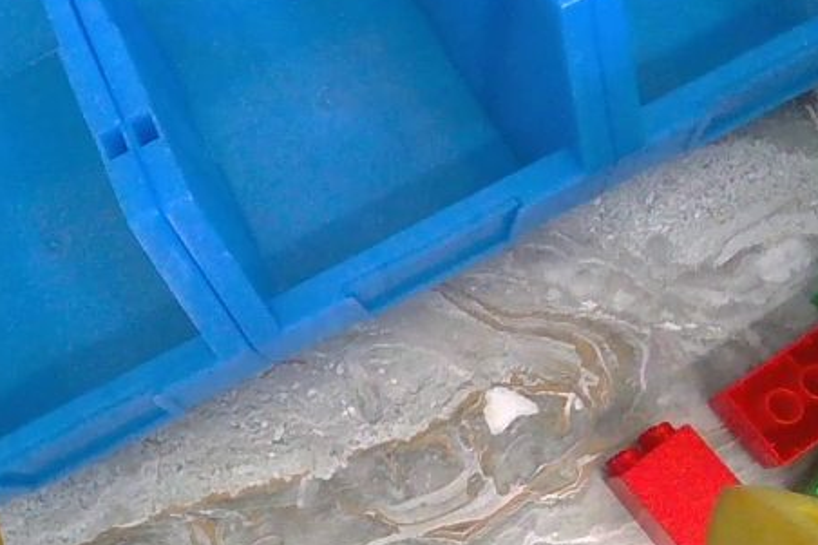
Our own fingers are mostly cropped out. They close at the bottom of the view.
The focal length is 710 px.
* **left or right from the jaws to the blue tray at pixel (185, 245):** left
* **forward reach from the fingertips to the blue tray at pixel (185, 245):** 134 millimetres
